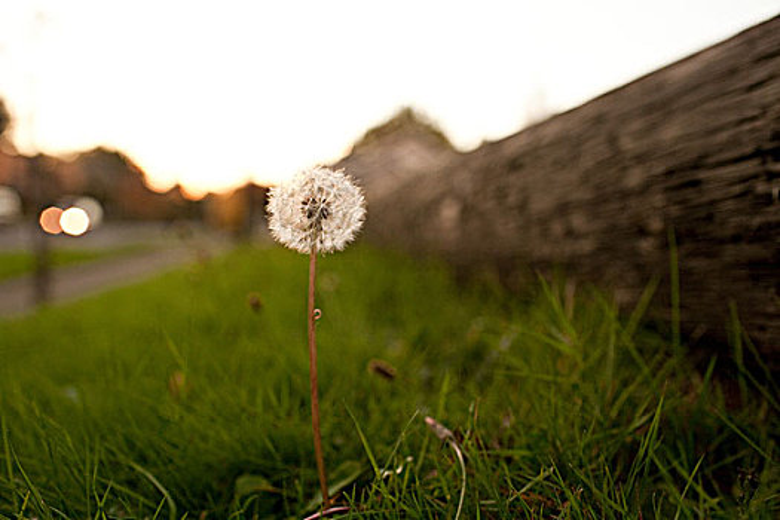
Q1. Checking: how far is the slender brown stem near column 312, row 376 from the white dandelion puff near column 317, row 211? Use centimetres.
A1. 7.3 centimetres.

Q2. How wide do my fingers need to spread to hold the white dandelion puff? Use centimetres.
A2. 4.5 centimetres.

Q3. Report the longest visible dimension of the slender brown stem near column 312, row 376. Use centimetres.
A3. 11.2 centimetres.

